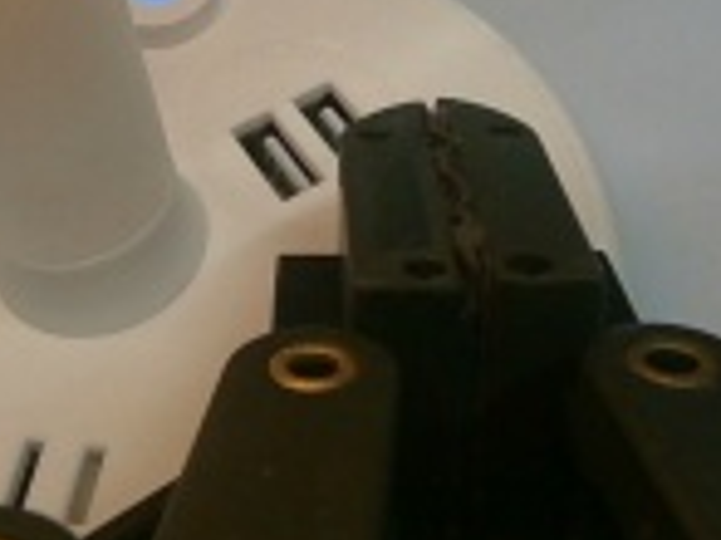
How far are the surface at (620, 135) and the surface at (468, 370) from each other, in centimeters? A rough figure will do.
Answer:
About 9 centimeters apart.
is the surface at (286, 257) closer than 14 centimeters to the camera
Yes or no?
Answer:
Yes.
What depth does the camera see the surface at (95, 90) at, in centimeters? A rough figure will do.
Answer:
Close to 9 centimeters.
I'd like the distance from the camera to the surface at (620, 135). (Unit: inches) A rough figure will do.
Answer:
About 6 inches.
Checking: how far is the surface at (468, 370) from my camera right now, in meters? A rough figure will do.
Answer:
It's roughly 0.08 meters from the lens.
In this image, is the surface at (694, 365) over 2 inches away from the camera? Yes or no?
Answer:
Yes.
